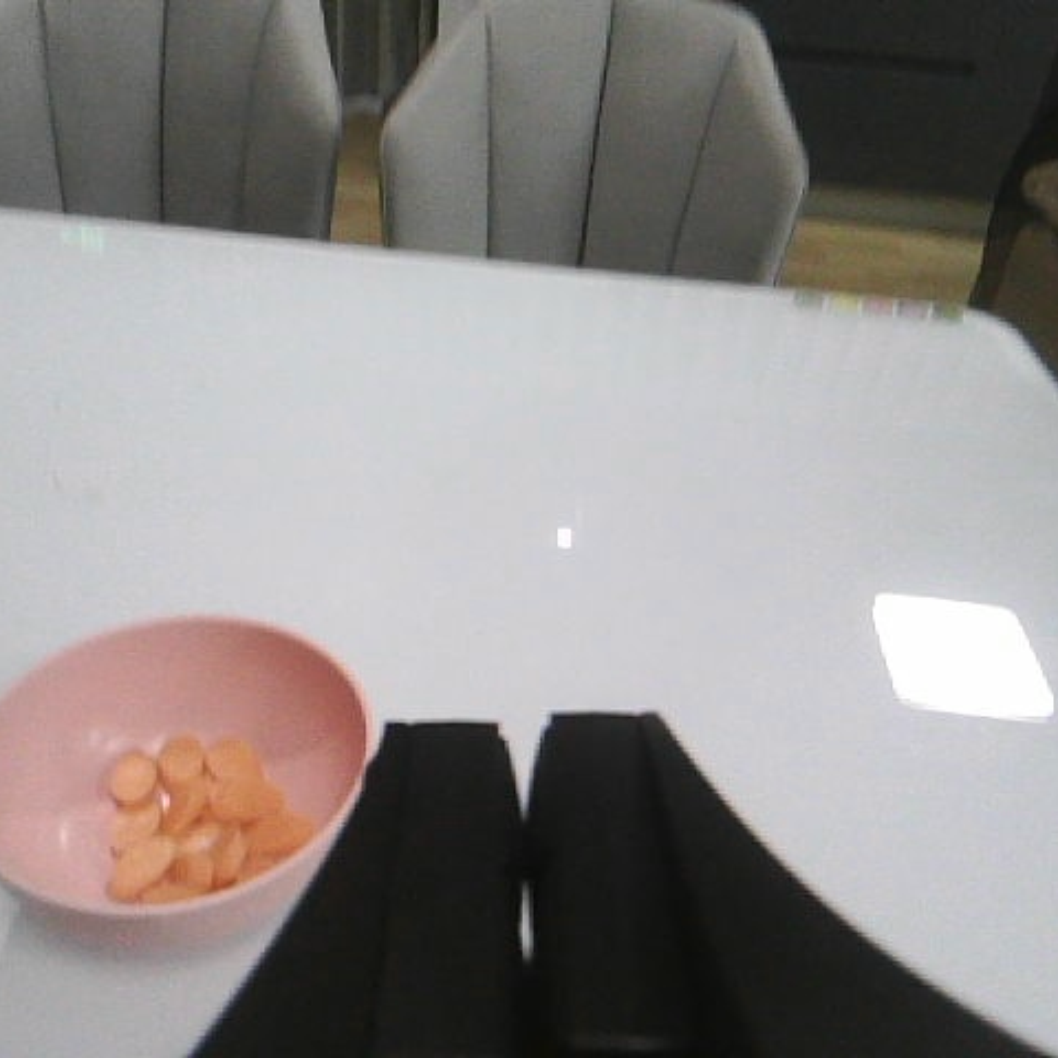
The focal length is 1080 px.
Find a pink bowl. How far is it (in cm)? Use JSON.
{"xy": [212, 677], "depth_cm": 42.4}
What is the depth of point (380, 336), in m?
0.773
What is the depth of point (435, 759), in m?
0.106
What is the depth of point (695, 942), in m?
0.079
